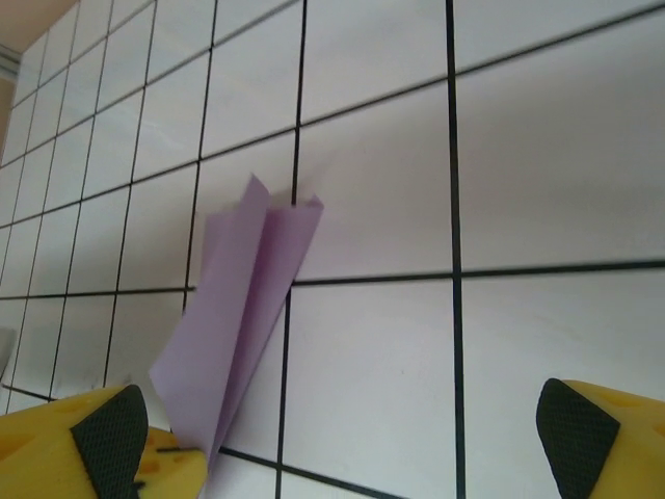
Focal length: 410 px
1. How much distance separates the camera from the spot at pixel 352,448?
19.9cm.
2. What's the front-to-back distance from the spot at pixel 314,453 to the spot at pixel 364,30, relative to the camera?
3.2cm, approximately.
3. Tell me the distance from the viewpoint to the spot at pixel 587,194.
Its depth is about 16.0cm.
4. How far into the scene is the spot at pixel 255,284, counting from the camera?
25.7cm, roughly.
